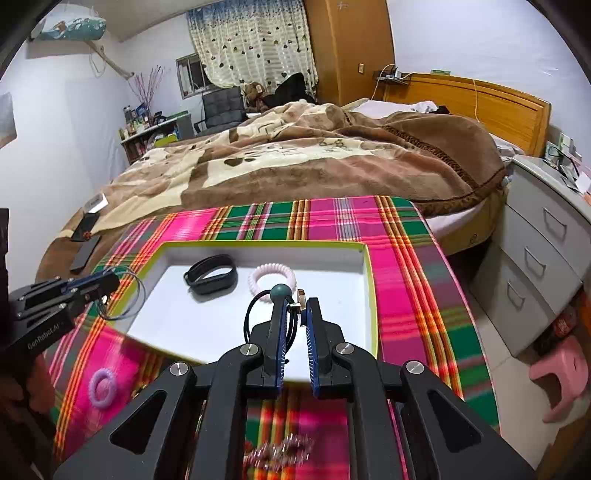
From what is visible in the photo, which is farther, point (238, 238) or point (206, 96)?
point (206, 96)

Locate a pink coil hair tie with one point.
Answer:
(272, 277)

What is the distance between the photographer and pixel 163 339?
0.21 metres

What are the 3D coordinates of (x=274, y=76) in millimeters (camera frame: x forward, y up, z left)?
(2006, 1908, 213)

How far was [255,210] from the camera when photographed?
0.39 meters

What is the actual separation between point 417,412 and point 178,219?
46.4 cm

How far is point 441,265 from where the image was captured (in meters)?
0.24

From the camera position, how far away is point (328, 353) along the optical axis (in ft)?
0.23

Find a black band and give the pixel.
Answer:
(211, 274)

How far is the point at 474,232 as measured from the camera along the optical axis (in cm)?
56.0

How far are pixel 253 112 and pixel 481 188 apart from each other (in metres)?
2.25

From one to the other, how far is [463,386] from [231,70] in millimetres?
2788

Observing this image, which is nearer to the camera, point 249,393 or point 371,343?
point 249,393

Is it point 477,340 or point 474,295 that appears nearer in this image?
point 477,340

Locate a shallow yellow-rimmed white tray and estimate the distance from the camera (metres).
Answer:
(368,281), 0.212 metres

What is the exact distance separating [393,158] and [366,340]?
2.269 feet

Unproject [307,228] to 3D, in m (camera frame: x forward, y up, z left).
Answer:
(0.332, 0.029, -0.020)

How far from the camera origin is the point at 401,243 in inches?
11.07

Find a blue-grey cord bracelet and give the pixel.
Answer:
(126, 296)

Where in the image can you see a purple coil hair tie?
[103, 386]

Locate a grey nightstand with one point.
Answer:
[543, 236]

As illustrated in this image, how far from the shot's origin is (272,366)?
0.07 metres

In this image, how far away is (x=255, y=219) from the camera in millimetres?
366
